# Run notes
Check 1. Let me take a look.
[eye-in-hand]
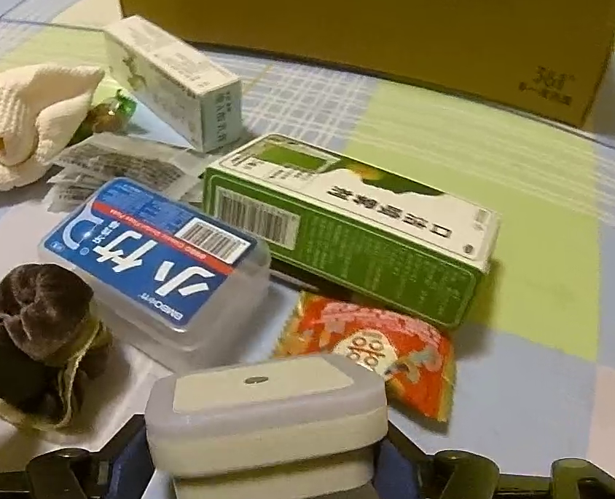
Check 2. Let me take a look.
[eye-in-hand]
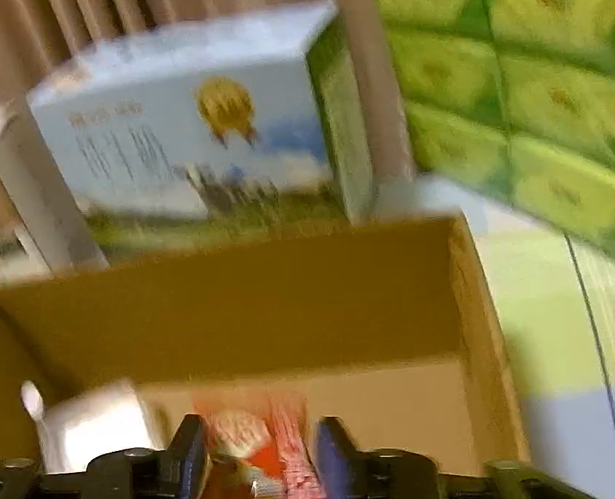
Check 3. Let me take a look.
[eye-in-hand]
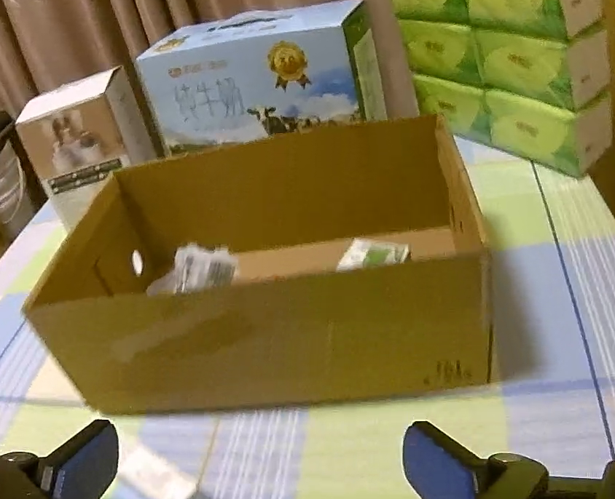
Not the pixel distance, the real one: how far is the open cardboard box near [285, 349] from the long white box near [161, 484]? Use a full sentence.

The open cardboard box near [285, 349] and the long white box near [161, 484] are 125 mm apart.

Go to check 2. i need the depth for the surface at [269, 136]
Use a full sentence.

The surface at [269, 136] appears at a camera distance of 410 mm.

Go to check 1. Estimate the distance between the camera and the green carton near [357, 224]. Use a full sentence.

The image puts the green carton near [357, 224] at a depth of 200 mm.

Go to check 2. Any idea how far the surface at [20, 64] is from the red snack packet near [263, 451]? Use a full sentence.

The surface at [20, 64] and the red snack packet near [263, 451] are 1537 mm apart.

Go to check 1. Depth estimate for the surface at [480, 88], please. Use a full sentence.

The image puts the surface at [480, 88] at a depth of 329 mm.

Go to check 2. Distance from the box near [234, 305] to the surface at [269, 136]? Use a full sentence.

Going straight from the surface at [269, 136] to the box near [234, 305] covers 138 mm.

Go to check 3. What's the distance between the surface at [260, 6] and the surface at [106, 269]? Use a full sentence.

A straight line from the surface at [260, 6] to the surface at [106, 269] would be 1157 mm long.

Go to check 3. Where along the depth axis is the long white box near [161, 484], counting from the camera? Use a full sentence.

Seen from the camera, the long white box near [161, 484] lies at a depth of 328 mm.

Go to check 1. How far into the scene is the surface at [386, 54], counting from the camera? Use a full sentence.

The distance from the camera to the surface at [386, 54] is 333 mm.

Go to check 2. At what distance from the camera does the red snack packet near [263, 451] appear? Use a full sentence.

The distance between the camera and the red snack packet near [263, 451] comes out to 126 mm.

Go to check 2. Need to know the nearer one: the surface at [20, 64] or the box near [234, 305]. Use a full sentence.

Looking at the surface at [20, 64] and the box near [234, 305], the camera sits closer to the box near [234, 305].

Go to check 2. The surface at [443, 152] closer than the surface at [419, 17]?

No

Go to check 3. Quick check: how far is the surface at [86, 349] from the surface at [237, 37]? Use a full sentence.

The distance separating the surface at [86, 349] and the surface at [237, 37] is roughly 396 mm.

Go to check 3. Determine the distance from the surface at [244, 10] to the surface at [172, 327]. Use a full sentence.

The surface at [244, 10] and the surface at [172, 327] are 1301 mm apart.

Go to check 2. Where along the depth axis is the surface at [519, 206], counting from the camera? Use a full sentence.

The distance between the camera and the surface at [519, 206] comes out to 478 mm.

